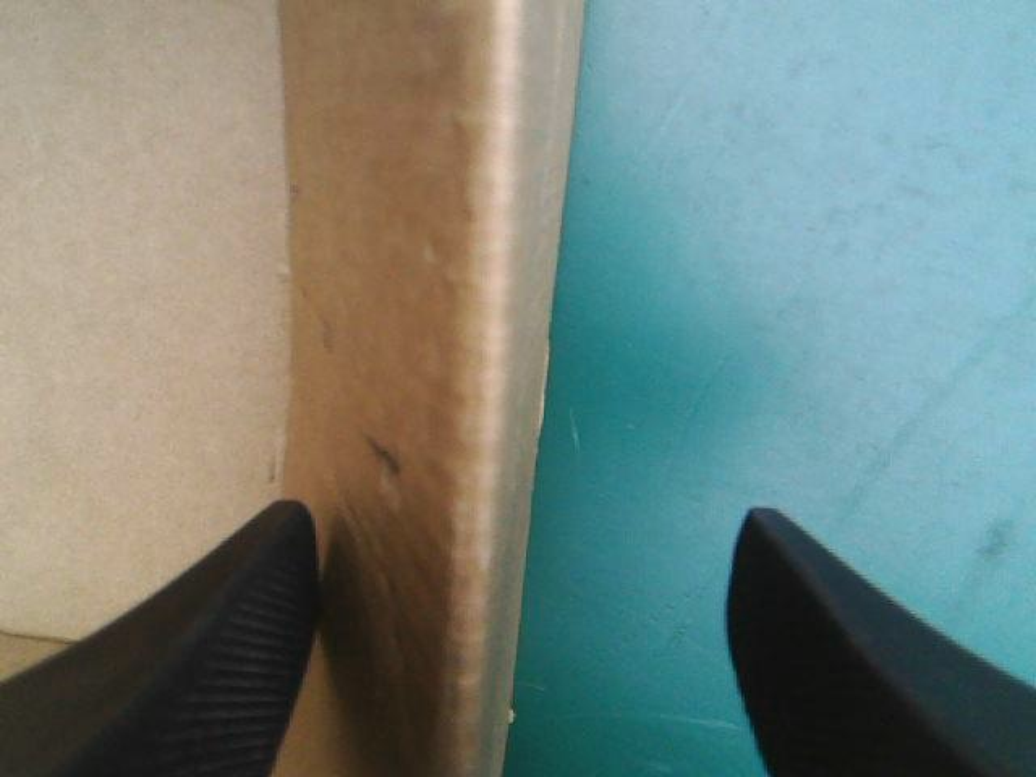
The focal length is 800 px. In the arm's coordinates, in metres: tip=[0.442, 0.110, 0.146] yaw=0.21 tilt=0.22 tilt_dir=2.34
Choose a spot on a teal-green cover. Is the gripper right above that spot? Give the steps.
Teal-green cover: pixel (797, 306)
Where the gripper would land: (524, 561)
Gap right in the image ≈ 0.050 m
Gap up in the image ≈ 0.034 m
Image right, in the arm's axes = (cos(yaw), sin(yaw)) = (cos(0.21), sin(0.21)) = (0.978, 0.208)
Image up, in the arm's axes = (-sin(yaw), cos(yaw)) = (-0.208, 0.978)
Move = gap right × image right + gap up × image up = 0.050 × (0.978, 0.208) + 0.034 × (-0.208, 0.978) = (0.042, 0.044) m
New position = tip + move = (0.442, 0.110) + (0.042, 0.044) = (0.484, 0.154) m
Distance to move = √(0.042² + 0.044²) = 0.061 m
Lined up (within 0.02 m)? 0.061 ≥ 0.02, so no
